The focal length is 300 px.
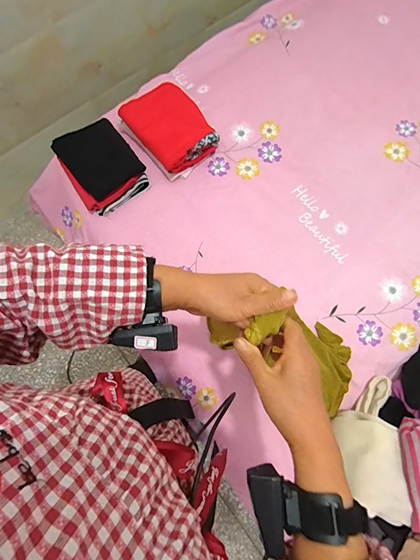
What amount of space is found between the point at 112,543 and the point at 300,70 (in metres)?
1.136

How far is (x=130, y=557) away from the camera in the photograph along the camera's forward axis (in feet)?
0.605

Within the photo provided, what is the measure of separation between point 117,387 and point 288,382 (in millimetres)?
191

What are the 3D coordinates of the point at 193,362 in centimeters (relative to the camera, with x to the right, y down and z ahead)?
(-4.1, 20.6, 76.6)

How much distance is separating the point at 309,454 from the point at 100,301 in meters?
0.244

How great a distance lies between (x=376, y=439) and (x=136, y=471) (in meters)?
0.563

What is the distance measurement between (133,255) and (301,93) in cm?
86.4

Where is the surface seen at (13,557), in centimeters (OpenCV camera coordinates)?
(-8.9, 12.5, 13.7)

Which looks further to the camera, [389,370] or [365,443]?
[389,370]

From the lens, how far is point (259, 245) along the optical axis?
0.825m

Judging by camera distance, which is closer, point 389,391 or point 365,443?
point 365,443

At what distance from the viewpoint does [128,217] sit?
0.841 meters

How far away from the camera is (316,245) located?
81.2cm

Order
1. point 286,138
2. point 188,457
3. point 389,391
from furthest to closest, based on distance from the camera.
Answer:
point 286,138, point 389,391, point 188,457

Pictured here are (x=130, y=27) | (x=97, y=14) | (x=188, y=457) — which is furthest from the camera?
(x=130, y=27)

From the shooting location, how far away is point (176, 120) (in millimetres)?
818

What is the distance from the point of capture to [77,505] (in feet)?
0.589

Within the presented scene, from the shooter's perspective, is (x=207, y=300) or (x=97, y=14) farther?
(x=97, y=14)

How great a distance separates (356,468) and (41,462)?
611mm

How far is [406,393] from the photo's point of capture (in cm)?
67.9

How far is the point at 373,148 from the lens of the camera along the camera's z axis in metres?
0.863

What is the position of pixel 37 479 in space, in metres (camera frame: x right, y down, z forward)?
(-0.100, 0.115, 0.176)

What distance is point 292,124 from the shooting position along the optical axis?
886 millimetres
